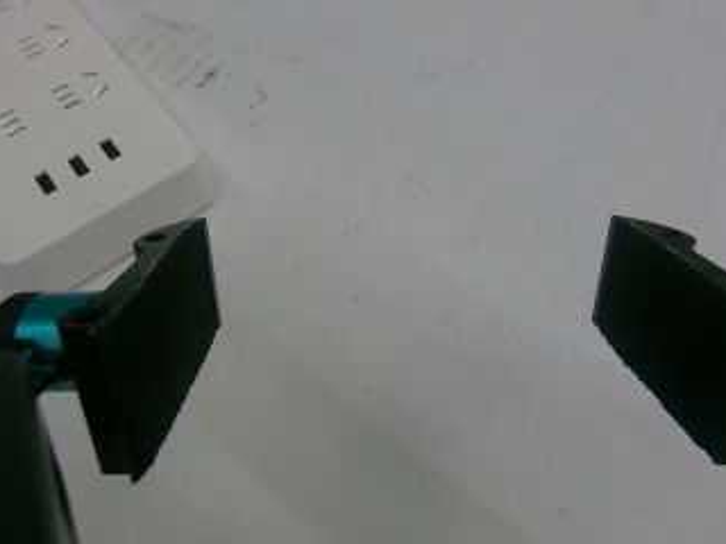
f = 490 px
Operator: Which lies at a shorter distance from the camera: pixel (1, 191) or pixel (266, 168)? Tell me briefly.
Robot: Pixel (1, 191) is closer.
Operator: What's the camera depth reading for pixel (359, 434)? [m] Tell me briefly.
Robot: Around 0.182 meters.
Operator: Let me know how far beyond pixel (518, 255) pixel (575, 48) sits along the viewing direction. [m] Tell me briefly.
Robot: 0.065 meters, approximately.
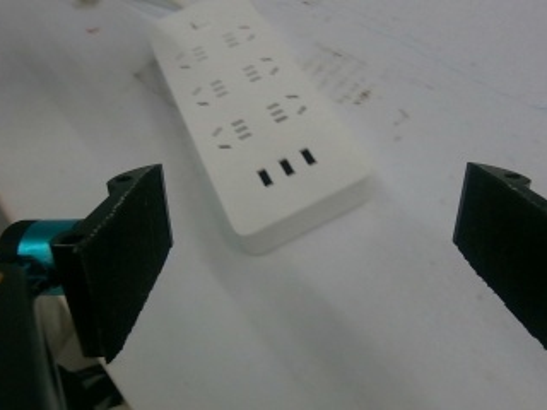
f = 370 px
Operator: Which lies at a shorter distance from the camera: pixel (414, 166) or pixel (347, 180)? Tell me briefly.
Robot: Pixel (347, 180) is closer.
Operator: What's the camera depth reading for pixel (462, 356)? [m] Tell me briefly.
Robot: Around 0.181 meters.
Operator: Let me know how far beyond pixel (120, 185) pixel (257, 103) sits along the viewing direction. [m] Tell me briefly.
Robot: 0.150 meters, approximately.
